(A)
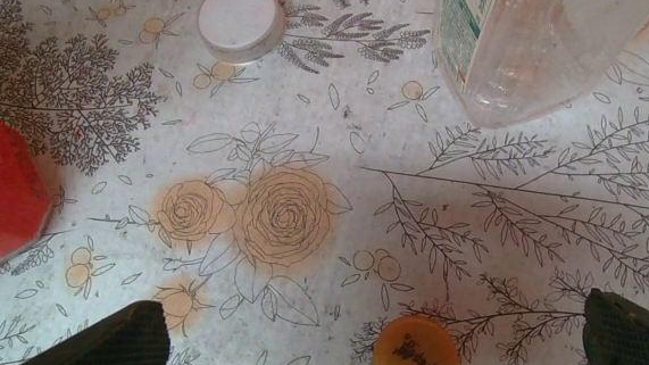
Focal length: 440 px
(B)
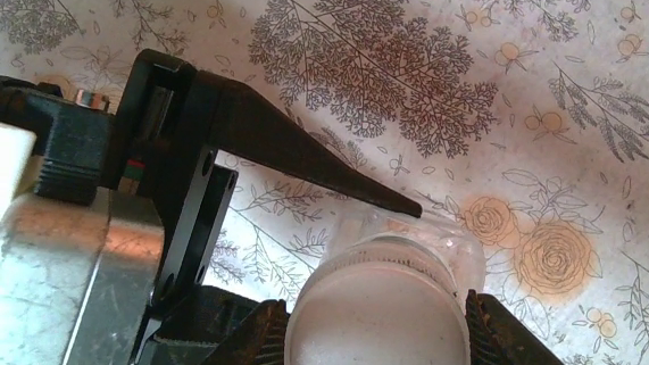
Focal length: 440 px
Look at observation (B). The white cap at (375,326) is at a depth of 8.5 cm.
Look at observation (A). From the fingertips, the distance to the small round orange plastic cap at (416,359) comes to 6.4 cm.
